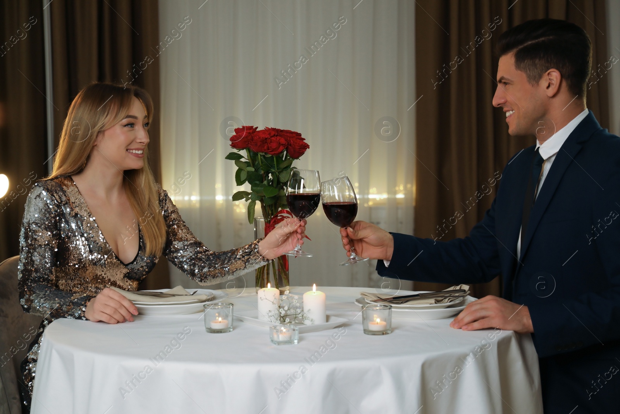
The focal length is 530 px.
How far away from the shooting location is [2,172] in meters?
3.60

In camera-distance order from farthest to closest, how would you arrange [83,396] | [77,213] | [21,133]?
1. [21,133]
2. [77,213]
3. [83,396]

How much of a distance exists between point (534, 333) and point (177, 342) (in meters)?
0.88

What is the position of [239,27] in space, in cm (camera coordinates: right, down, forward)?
(-54, -137, 403)

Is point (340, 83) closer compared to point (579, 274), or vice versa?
point (579, 274)

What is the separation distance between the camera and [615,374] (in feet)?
4.71

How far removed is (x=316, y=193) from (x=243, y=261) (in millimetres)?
550

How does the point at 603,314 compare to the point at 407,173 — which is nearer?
the point at 603,314

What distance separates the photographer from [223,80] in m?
4.02

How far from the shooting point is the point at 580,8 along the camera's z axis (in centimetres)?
394

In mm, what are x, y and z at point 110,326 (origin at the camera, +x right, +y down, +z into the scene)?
(-519, 310, 1372)

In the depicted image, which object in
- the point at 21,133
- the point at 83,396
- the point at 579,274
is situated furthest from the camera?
the point at 21,133

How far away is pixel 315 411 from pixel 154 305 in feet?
2.11

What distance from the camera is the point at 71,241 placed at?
1.89 m

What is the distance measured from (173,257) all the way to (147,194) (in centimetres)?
28

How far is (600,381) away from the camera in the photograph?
1.44 metres

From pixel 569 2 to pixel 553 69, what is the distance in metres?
2.78

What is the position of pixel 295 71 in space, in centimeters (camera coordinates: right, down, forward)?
(-11, -103, 403)

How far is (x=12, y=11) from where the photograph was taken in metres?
3.61

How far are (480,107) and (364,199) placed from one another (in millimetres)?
1115

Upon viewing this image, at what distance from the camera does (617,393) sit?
4.64 feet

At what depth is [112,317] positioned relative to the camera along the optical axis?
139 centimetres

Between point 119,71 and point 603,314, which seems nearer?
point 603,314
